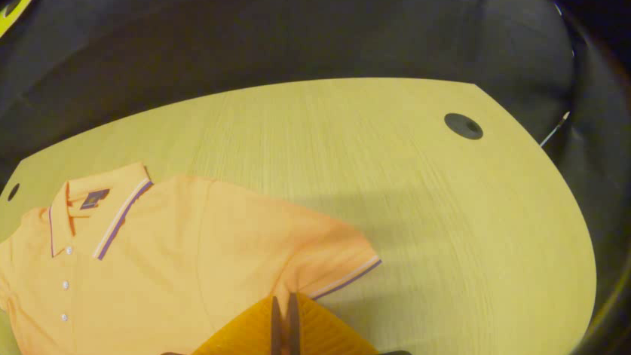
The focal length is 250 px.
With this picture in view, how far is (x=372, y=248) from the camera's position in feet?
0.55

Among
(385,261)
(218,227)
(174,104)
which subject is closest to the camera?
(385,261)

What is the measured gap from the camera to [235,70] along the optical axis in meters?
0.35

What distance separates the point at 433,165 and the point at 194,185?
0.800 feet

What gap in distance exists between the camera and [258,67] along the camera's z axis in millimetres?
356

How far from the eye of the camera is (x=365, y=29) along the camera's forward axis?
12.56 inches

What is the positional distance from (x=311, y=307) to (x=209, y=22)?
1.361ft

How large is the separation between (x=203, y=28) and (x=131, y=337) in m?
0.44

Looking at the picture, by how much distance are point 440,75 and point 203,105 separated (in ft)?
1.44

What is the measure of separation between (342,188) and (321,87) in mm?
229

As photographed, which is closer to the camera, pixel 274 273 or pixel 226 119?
pixel 274 273

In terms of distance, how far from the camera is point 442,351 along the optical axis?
0.337ft

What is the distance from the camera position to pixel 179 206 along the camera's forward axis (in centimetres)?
19.5

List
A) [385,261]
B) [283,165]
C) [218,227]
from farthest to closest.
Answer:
[283,165]
[218,227]
[385,261]

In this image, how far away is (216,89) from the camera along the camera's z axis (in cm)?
37.2

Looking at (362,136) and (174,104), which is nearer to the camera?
(362,136)

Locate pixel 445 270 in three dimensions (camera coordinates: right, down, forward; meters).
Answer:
(0.098, 0.074, 0.148)

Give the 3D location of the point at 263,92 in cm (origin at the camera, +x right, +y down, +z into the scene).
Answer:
(-7.9, -15.7, 36.3)

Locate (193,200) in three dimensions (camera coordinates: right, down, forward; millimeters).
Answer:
(-113, 24, 205)

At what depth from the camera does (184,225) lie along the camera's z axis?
0.18 metres

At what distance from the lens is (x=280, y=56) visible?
13.67 inches

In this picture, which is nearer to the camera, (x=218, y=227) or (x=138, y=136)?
(x=218, y=227)

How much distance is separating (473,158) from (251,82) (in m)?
0.35
